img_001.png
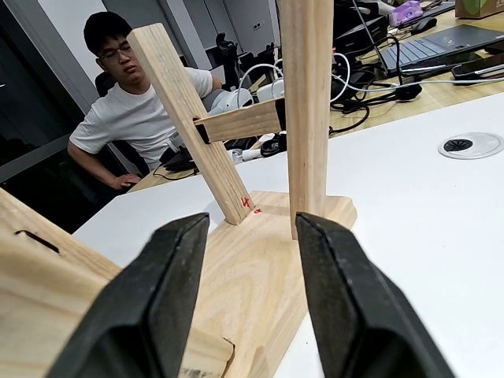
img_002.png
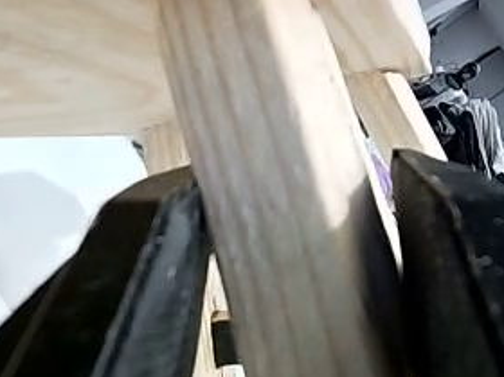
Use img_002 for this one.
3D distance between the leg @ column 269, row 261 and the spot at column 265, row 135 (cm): 2
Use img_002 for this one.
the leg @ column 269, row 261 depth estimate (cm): 8
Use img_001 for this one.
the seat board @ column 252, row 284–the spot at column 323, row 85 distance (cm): 16
